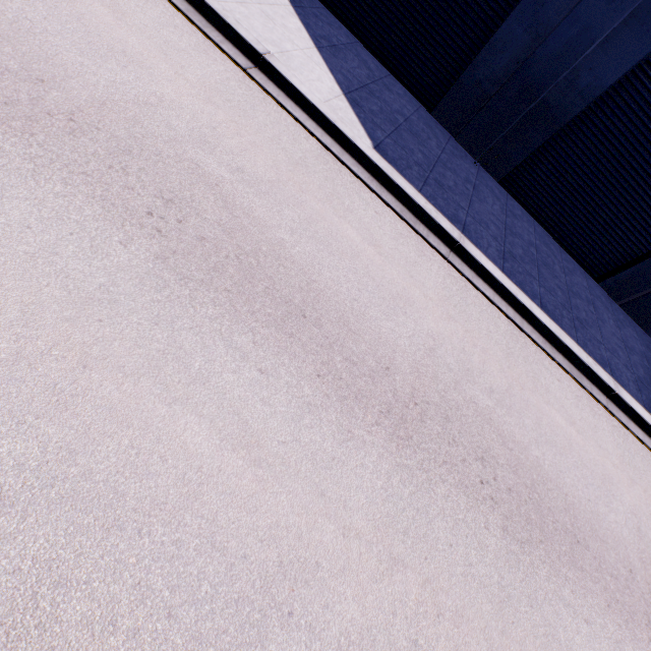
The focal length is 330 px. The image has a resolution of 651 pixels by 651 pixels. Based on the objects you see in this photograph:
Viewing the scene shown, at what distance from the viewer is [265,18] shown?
664 cm

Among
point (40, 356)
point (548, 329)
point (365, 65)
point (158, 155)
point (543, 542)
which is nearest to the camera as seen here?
point (40, 356)

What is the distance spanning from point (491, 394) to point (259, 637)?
4.36 meters

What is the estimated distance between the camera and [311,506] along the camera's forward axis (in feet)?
9.46

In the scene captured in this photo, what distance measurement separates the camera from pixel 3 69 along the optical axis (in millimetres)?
3275

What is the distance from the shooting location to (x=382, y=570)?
9.70 feet

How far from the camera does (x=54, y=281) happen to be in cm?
264

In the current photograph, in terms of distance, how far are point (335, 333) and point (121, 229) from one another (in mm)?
2477

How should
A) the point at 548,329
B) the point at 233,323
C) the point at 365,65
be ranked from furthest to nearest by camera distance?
the point at 365,65 → the point at 548,329 → the point at 233,323

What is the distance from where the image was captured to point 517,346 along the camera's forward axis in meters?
6.38

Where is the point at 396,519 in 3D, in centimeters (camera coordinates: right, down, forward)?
(71, 194, 326)

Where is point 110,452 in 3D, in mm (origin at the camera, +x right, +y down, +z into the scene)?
(-1534, 903, 2320)

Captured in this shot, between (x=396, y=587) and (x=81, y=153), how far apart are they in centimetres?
518

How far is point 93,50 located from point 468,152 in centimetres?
959

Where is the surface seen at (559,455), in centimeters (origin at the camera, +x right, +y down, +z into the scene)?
(387, 214, 538)

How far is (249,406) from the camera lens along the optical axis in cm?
301

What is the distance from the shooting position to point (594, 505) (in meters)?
5.24

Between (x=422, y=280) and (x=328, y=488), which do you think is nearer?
(x=328, y=488)

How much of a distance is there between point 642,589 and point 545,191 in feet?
33.1

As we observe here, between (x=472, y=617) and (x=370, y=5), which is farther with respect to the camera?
(x=370, y=5)

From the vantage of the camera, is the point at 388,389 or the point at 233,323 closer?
the point at 233,323

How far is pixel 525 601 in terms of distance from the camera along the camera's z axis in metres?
3.63

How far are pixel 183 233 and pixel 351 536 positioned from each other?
3440mm
